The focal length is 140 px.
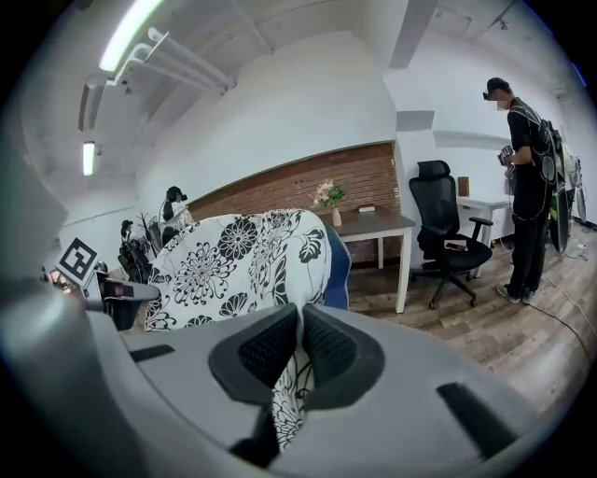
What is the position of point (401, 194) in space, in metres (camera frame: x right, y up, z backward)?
(1.093, 0.453, -1.298)

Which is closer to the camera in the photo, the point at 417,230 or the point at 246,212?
the point at 417,230

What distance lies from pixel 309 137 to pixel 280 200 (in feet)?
2.626

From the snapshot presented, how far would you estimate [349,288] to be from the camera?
1483 millimetres

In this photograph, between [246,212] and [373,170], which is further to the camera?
[246,212]

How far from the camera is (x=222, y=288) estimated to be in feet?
0.650

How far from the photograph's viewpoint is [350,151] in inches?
52.69

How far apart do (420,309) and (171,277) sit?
5.082ft

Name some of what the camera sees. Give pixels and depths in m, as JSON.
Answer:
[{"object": "cushion", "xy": [233, 261], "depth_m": 0.219}]

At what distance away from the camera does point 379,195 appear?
4.659 feet

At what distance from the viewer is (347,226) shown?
0.987m

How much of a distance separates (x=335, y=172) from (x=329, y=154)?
8.11 inches

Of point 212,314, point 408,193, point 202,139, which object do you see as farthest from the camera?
point 202,139

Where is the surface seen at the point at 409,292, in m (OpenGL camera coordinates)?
(1.069, -0.551, -1.130)

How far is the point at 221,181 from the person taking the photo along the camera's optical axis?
171.3cm

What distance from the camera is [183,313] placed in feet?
0.565

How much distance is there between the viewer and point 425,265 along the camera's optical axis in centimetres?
124.6

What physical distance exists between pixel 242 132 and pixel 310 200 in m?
1.203
